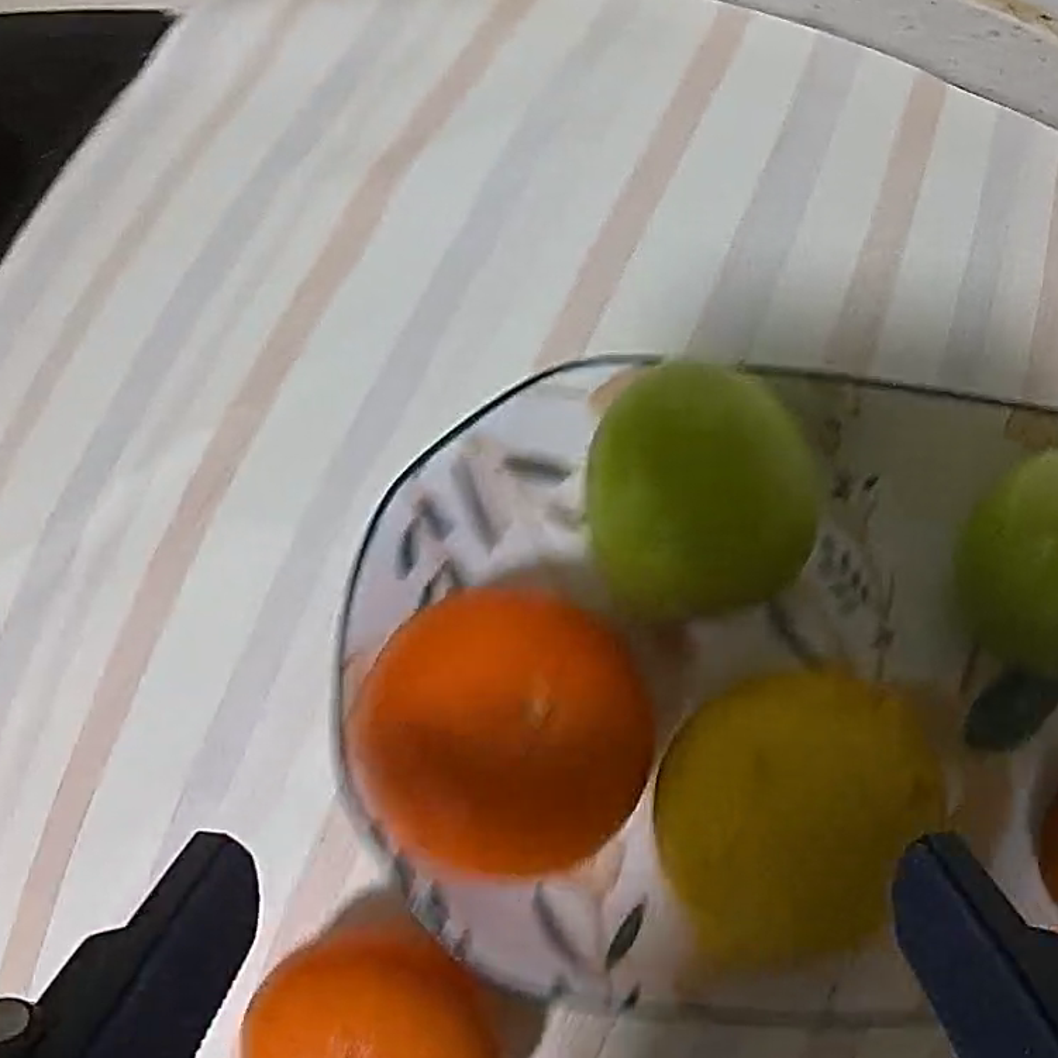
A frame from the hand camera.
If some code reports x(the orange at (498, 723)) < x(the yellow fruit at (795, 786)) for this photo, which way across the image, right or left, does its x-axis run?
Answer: right
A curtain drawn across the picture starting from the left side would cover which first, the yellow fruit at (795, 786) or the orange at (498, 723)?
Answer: the orange
